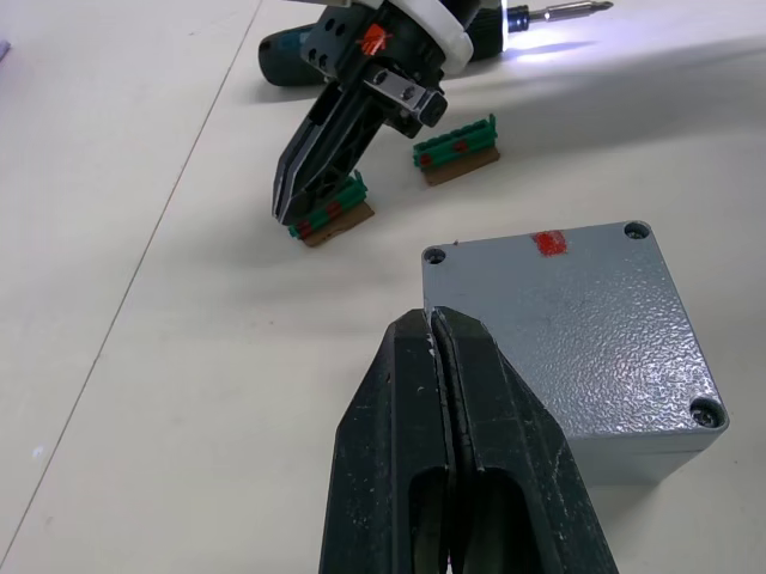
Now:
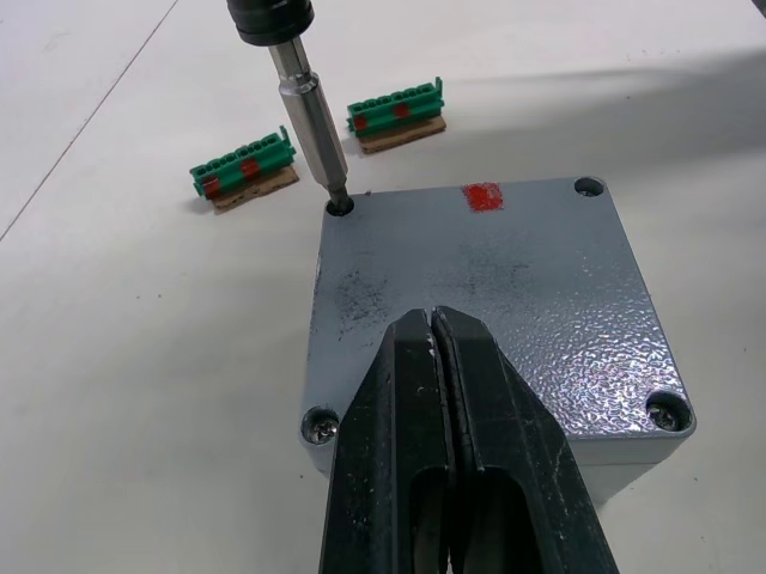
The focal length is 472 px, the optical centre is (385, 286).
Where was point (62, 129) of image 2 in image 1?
[167, 179]
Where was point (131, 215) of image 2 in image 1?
[235, 254]
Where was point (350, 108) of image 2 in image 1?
[415, 147]
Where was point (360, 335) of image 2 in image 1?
hidden
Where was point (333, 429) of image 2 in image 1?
hidden
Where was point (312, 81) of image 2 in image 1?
moved
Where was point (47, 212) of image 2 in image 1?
[165, 254]
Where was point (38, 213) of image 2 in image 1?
[159, 255]
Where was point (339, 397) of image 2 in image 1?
hidden
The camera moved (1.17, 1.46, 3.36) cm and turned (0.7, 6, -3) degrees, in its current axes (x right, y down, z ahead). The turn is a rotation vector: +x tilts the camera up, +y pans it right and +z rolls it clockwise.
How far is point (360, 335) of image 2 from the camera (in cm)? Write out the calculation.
Same point in image 1: hidden, so can't triangulate
Depth ≈ 10.7 cm
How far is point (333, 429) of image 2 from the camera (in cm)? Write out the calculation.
Same point in image 1: hidden, so can't triangulate
Depth ≈ 9.8 cm
